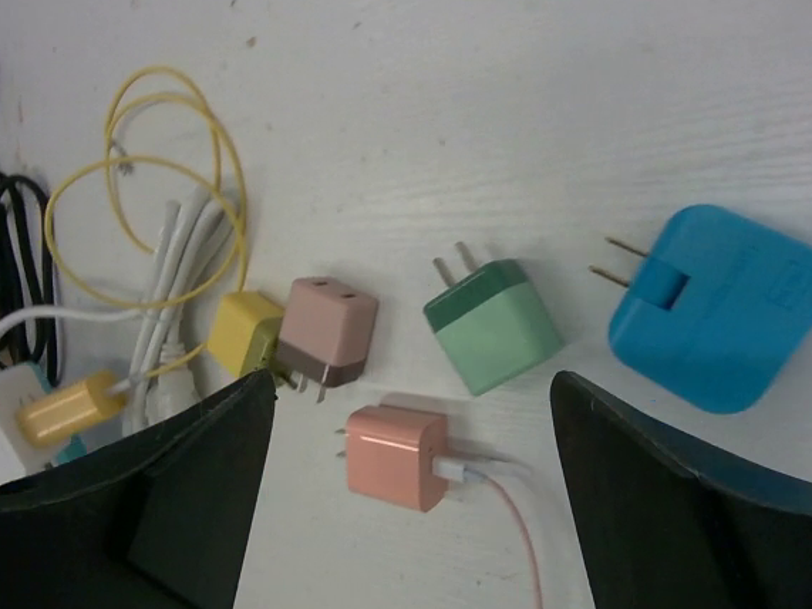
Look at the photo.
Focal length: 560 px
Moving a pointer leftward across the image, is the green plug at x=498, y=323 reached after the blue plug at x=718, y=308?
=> yes
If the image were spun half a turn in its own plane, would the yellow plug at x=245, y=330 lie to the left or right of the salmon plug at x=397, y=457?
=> right
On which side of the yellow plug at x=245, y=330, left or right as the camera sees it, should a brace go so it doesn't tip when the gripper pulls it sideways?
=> right
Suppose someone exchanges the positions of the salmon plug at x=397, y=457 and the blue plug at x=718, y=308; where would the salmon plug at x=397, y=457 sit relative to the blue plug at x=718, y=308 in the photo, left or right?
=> right
